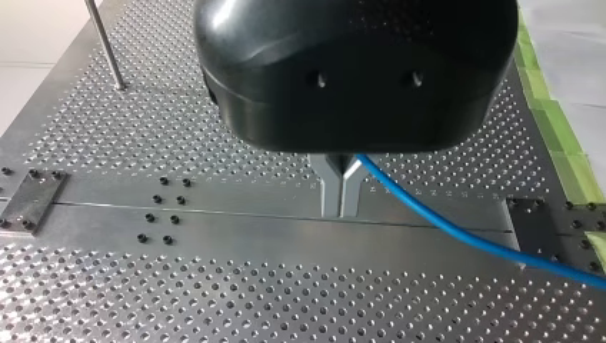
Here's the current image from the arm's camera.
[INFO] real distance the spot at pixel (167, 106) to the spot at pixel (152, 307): 33.5 cm.
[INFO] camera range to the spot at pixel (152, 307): 46.1 cm.
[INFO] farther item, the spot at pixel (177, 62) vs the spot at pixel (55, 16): The spot at pixel (55, 16).
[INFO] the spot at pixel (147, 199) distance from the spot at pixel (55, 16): 147.8 cm.
